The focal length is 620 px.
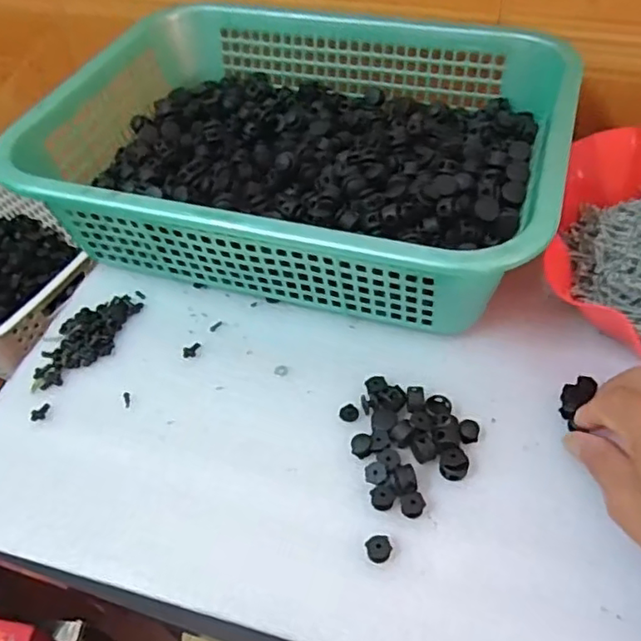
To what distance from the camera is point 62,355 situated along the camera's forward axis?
17.79 inches

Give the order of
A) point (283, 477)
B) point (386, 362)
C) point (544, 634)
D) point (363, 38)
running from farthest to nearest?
point (363, 38) → point (386, 362) → point (283, 477) → point (544, 634)

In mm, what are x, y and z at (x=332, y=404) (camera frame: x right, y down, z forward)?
(8, 56, 410)

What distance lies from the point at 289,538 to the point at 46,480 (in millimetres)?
161

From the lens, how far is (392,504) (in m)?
0.355

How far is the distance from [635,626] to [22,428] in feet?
1.267

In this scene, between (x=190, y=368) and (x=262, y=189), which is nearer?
(x=190, y=368)

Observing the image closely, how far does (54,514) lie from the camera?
1.226ft

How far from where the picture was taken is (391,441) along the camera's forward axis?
0.378 m

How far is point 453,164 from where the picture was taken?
1.476 ft

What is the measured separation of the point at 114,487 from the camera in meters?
0.386

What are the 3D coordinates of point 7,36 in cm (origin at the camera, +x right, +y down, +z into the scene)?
(-49.3, -44.7, 101.4)

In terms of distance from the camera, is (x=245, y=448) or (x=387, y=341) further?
(x=387, y=341)

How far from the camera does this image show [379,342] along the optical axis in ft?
1.449

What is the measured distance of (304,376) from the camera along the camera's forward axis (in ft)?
1.407

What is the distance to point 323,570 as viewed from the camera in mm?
338

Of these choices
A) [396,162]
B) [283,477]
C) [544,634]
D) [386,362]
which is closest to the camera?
[544,634]

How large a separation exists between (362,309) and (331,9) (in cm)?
32.0

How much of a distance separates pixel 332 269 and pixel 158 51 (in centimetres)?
33.1

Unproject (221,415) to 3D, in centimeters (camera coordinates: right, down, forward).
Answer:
(-6.6, 6.4, 41.4)

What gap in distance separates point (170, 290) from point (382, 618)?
291 millimetres

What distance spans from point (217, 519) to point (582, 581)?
0.209 meters

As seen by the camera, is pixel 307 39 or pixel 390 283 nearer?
pixel 390 283
